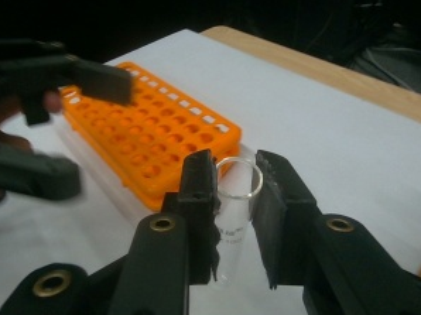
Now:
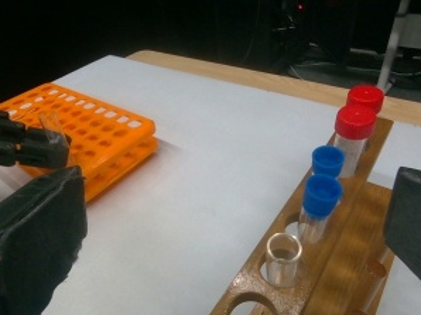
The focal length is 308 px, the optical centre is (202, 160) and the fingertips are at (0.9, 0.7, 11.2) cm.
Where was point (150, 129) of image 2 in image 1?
[237, 137]
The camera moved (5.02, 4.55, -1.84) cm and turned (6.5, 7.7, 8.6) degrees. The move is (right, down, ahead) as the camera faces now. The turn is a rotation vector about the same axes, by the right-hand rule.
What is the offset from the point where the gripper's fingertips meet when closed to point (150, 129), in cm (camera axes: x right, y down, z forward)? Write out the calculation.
Same point in image 1: (237, 137)
Lens distortion: small
With the camera's turn undone = (237, 137) rotated by (-6.5, -7.7, -8.6) degrees = (194, 170)
Shift in x = 194 - 150 = 44 px
Pixels from centre = 194 - 202 = -8 px
Depth = (focal length * move right - pixels from centre * move ahead) / shift = (308 * 5.02 - (-8) * (-1.84)) / 44 = (1546.16 - 14.72) / 44 = 1531.44 / 44 = 34.8 cm
Right of the camera = (x - centre x) * depth / focal length = (150 - 202) * 34.8 / 308 = -5.9 cm
Down from the camera = (y - centre y) * depth / focal length = (129 - 160) * 34.8 / 308 = -3.5 cm
Offset = (right, down, depth) - fingertips = (-5.9, -3.5, 34.8) - (0.9, 0.7, 11.2) = (-6.8, -4.2, 23.6) cm
Between the fingers? no
